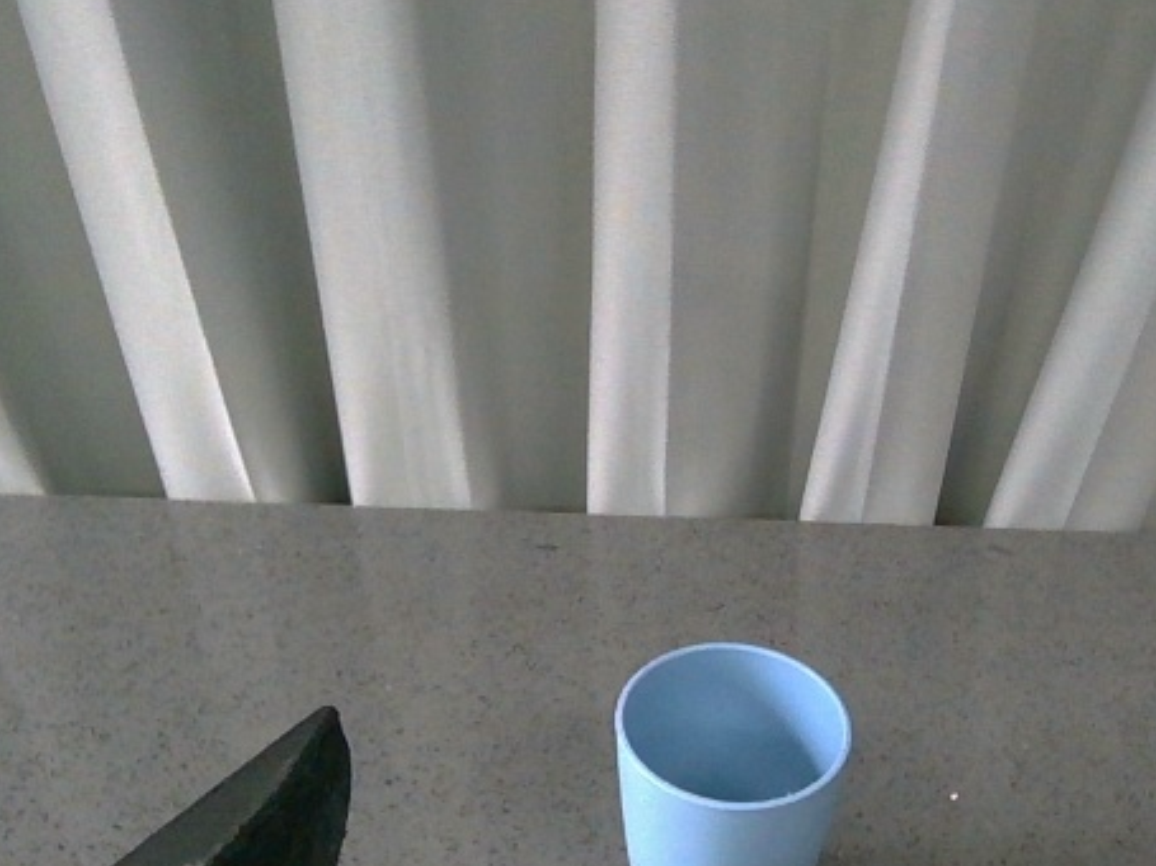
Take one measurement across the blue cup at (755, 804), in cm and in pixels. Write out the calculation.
Real size ~ 7.0 cm
Edge pixels: (624, 814), (837, 799)
Size in the image = sqrt((837 - 624)**2 + (814 - 799)**2) = 214 px
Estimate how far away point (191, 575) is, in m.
0.591
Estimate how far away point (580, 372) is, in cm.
63.5
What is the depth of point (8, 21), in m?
0.517
